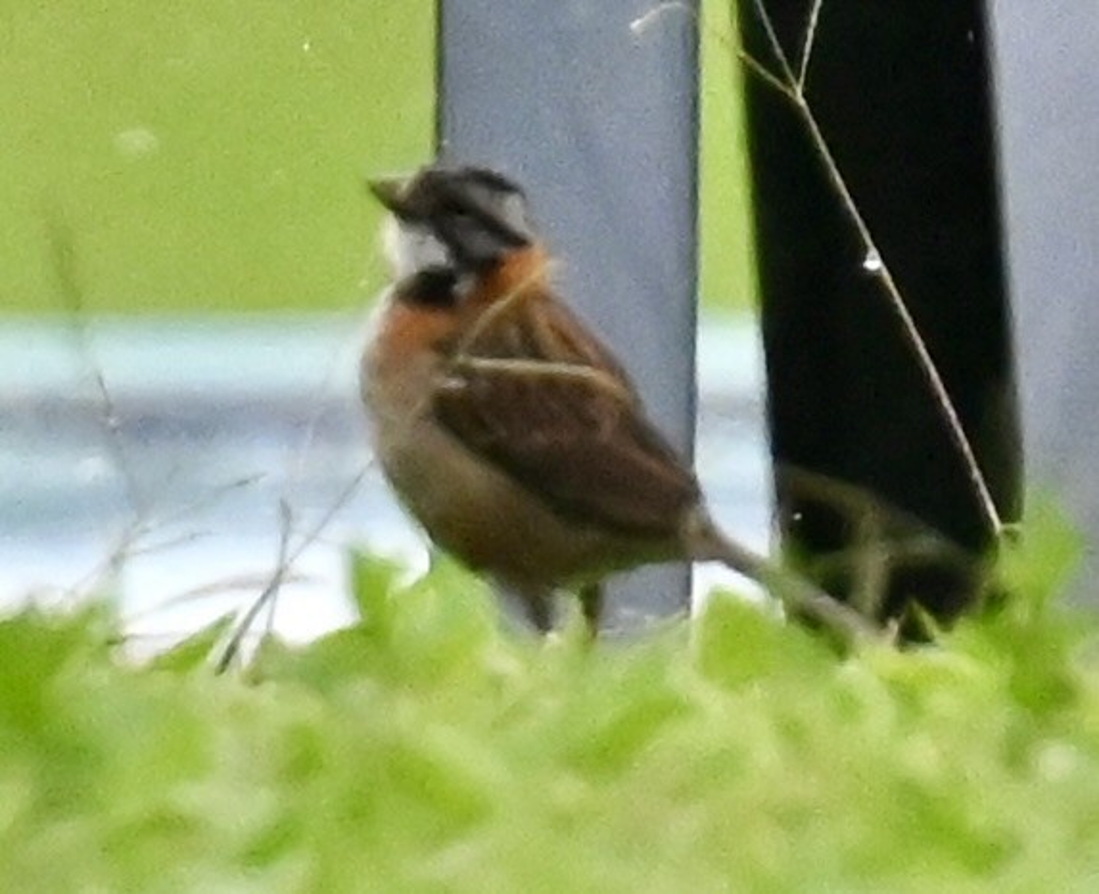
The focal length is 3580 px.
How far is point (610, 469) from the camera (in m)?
0.703
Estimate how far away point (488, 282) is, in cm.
73.7
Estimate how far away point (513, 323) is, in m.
0.713
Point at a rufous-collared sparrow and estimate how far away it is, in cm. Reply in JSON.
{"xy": [522, 411], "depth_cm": 70.8}
